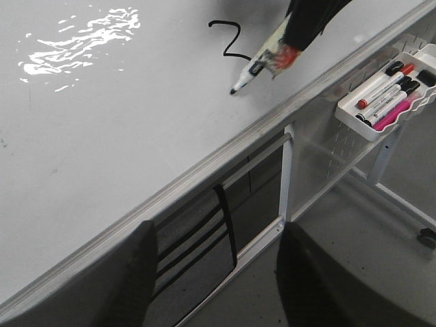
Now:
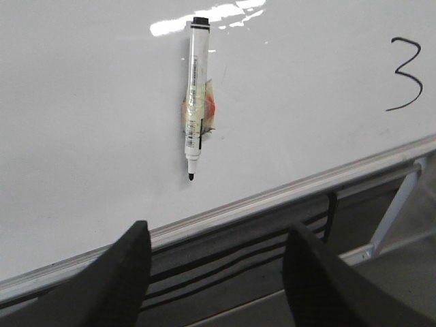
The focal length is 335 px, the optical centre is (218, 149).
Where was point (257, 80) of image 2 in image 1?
[76, 97]
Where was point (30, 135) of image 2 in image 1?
out of view
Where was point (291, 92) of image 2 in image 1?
[122, 100]
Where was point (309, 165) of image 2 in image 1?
[171, 169]
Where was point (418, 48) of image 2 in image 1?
[238, 27]
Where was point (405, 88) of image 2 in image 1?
[238, 67]
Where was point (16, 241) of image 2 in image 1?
out of view
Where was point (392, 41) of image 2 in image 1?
[210, 25]
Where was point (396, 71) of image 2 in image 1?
[225, 54]
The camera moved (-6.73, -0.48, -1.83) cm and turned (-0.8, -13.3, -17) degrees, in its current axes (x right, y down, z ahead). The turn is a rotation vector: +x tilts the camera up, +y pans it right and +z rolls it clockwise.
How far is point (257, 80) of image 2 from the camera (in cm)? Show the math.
In image 1: (76, 97)
Lens distortion: small
Without the rotation = (76, 97) rotated by (0.8, 13.3, 17) degrees = (180, 70)
Shift in x = 180 − 257 = -77 px
Pixels from centre = 180 − 218 = -38 px
Depth = (focal length × move right − pixels from centre × move ahead) / shift = (335 × (-6.73) − (-38) × (-1.83)) / (-77) = (-2254.55 − 69.54) / (-77) = -2324.09 / (-77) = 30.2 cm
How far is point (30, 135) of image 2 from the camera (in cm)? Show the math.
In image 1: out of view, so can't triangulate
Estimated depth ≈ 28.0 cm
